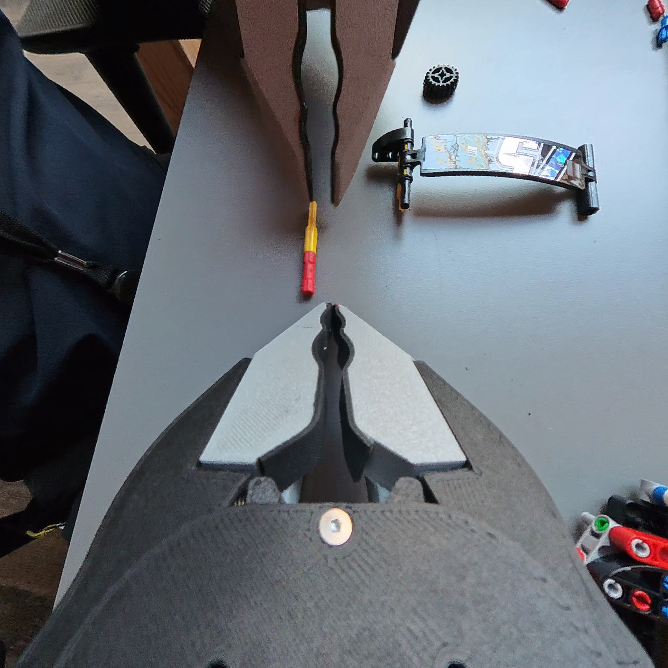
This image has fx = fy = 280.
the black gear at pixel (440, 81) or point (436, 446) in front ... point (436, 446)
distance the shiny sticker at pixel (499, 159) to point (7, 365) ... 31.1 centimeters
farther object (point (453, 139) | point (7, 365)) ... point (7, 365)
direct distance point (436, 446)–the black gear at pixel (440, 81) ... 21.6 centimeters
